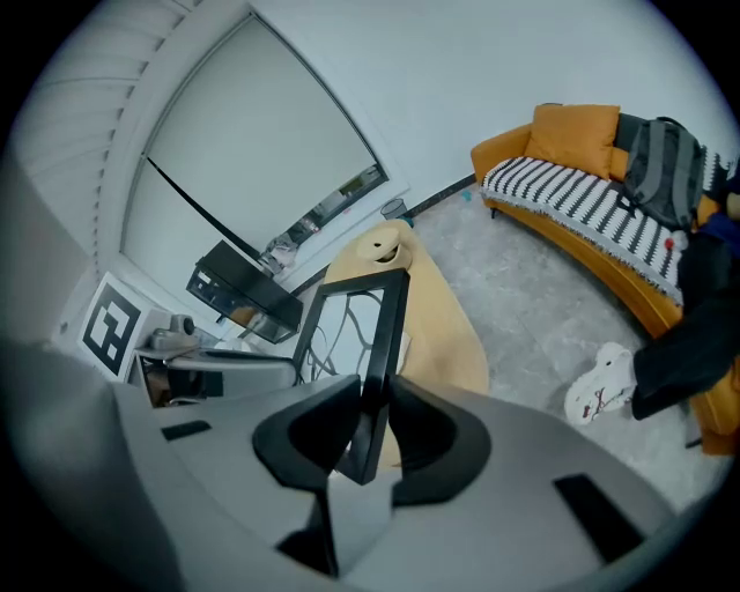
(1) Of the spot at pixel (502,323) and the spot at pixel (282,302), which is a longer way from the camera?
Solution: Between the spot at pixel (282,302) and the spot at pixel (502,323), the one that lies farther from the camera is the spot at pixel (282,302).
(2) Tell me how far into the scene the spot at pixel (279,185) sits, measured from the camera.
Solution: Along the camera's viewing axis, the spot at pixel (279,185) is 1.4m out.
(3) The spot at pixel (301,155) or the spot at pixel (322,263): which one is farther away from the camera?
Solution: Of the spot at pixel (301,155) and the spot at pixel (322,263), the more distant from the viewpoint is the spot at pixel (322,263).
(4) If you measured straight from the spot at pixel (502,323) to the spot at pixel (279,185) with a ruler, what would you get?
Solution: Straight-line distance, the spot at pixel (502,323) to the spot at pixel (279,185): 2.0m.
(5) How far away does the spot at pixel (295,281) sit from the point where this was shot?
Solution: From where the picture was taken, the spot at pixel (295,281) is about 1.9m away.
